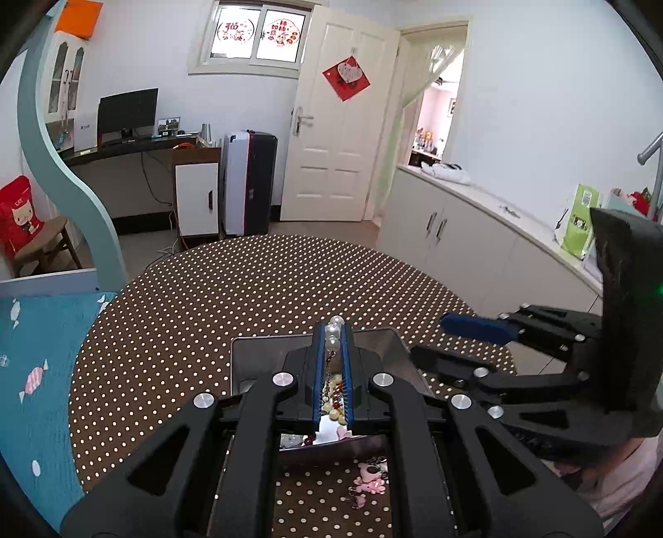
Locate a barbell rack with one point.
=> not in the image
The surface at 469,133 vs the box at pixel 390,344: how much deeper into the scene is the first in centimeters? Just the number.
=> 105.3
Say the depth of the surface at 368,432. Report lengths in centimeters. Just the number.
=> 6.6
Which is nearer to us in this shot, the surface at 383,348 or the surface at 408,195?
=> surface at 383,348
